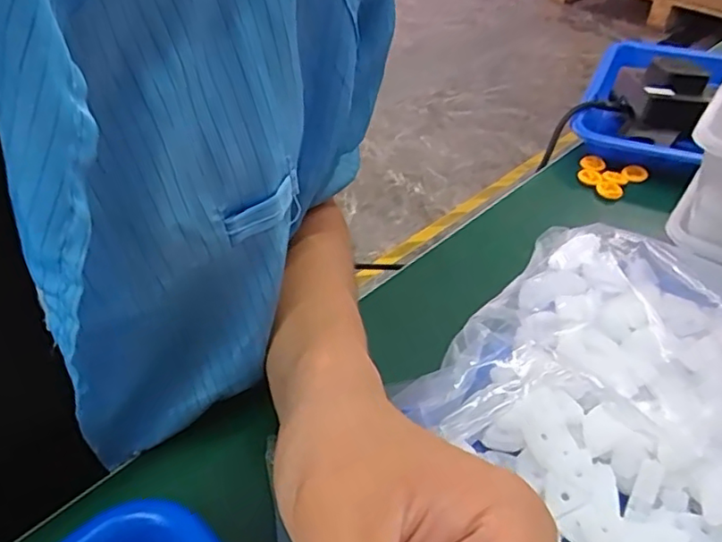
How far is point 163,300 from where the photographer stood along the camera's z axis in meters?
0.24

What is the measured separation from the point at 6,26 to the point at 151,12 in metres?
0.05

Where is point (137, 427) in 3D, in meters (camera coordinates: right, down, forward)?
(-0.103, 0.072, 0.281)

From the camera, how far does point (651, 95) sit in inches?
20.22

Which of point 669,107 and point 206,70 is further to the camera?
point 669,107

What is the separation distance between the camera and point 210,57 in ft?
0.69

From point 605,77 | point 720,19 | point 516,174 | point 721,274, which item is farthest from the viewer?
point 720,19

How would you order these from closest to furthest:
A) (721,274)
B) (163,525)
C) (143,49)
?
(143,49), (163,525), (721,274)

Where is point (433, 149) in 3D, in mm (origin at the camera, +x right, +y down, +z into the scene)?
(215, -358, 1809)

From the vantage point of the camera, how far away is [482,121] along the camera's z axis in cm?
198.0

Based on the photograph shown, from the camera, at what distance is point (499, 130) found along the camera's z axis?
1.89 meters

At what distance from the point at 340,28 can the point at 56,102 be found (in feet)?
0.43

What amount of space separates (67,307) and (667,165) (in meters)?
0.44

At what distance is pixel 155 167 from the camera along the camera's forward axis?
21.0 cm

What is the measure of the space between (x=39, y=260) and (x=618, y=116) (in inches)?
19.78

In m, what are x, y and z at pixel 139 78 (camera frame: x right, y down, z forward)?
(-0.071, -0.062, 0.197)

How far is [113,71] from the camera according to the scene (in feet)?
0.63

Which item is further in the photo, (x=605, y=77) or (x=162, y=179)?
(x=605, y=77)

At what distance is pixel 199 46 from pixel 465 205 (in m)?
1.47

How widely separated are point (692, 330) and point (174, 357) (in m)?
0.26

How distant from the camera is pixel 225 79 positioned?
0.22 metres

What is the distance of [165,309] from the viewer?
9.54 inches
